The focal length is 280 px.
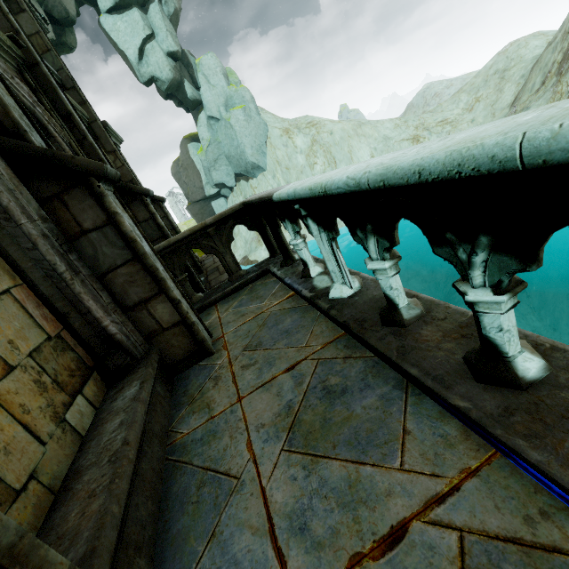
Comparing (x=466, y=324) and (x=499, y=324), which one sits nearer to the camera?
(x=499, y=324)

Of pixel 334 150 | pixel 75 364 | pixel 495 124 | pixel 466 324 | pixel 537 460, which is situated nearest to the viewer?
pixel 495 124

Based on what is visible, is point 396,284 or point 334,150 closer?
point 396,284

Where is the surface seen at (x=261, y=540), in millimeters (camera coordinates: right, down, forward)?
(-122, 1379, 1535)

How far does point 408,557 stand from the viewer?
1222 mm

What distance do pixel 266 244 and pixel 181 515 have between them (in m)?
4.69

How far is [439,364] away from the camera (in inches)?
72.6

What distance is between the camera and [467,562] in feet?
3.72

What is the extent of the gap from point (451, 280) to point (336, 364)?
21.2 m

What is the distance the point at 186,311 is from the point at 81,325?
1033 mm

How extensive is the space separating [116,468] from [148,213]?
523cm

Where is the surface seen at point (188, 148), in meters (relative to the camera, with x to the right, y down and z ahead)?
(-10.46, -14.84, 31.14)

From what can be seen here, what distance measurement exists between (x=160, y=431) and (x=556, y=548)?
2635mm

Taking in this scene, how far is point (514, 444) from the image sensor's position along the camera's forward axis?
130cm

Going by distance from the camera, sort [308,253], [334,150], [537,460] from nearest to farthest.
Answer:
1. [537,460]
2. [308,253]
3. [334,150]

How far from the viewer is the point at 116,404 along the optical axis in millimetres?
2494

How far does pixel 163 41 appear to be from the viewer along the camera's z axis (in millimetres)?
23188

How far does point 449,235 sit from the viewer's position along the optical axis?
1414 mm

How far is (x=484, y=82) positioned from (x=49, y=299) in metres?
32.3

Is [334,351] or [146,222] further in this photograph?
[146,222]

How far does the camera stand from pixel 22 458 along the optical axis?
5.66 ft

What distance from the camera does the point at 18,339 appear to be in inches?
85.9

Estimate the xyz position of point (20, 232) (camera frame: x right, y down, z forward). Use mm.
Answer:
(-2386, -469, 2566)
